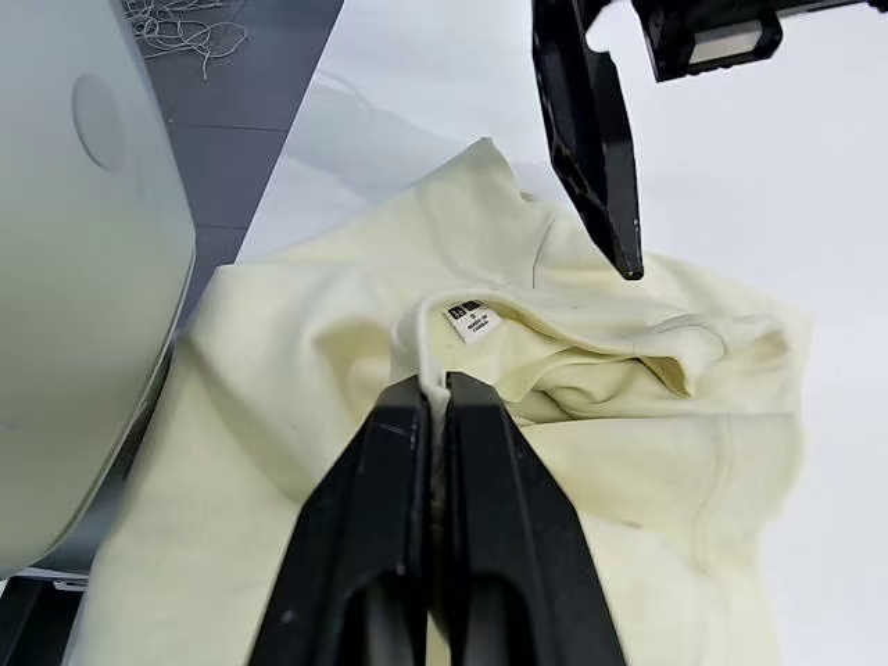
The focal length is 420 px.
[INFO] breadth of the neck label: 14 millimeters
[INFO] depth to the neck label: 149 millimeters
